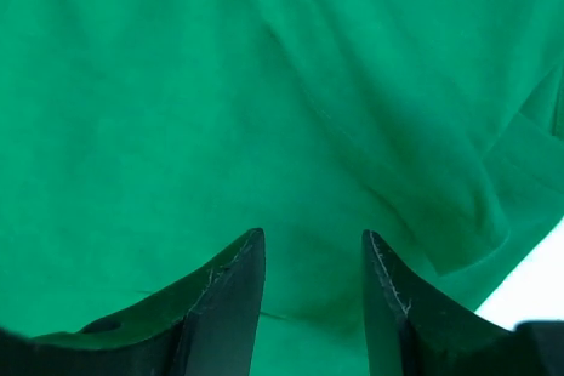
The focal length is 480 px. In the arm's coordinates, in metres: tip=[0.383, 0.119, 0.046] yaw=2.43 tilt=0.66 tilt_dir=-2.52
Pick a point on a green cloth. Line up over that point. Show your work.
Green cloth: at (171, 72)
Going straight down, the gripper lands at: (300, 211)
Error right in the picture ≈ -0.042 m
Error up in the picture ≈ 0.051 m
Picture right, in the arm's axes = (cos(yaw), sin(yaw)) = (cos(2.43), sin(2.43)) = (-0.757, 0.653)
Picture up, in the arm's axes = (-sin(yaw), cos(yaw)) = (-0.653, -0.757)
Move = error right × picture right + error up × picture up = -0.042 × (-0.757, 0.653) + 0.051 × (-0.653, -0.757) = (-0.002, -0.066) m
Goal = tip + move = (0.383, 0.119) + (-0.002, -0.066) = (0.381, 0.053) m
Distance to move = √((-0.002)² + (-0.066)²) = 0.066 m
Lined up before the move (within 0.02 m)? 0.066 ≥ 0.02, so no
